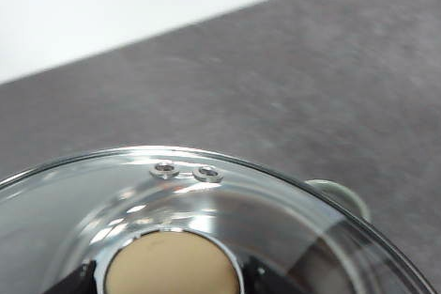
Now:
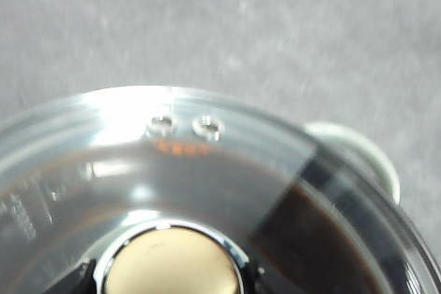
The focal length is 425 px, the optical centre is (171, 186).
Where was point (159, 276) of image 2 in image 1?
moved
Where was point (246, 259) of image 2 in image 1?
on the gripper
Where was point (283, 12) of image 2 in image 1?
[307, 106]
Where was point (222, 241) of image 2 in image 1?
moved
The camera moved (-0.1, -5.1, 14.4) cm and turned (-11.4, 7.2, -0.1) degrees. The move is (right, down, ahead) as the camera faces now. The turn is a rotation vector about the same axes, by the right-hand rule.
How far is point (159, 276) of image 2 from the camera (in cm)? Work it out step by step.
Same point in image 1: it moved, so can't triangulate
Depth by eye ≈ 11.2 cm
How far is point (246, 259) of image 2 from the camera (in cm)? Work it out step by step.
Same point in image 1: it moves with the camera, so can't triangulate
Depth by eye ≈ 12.8 cm
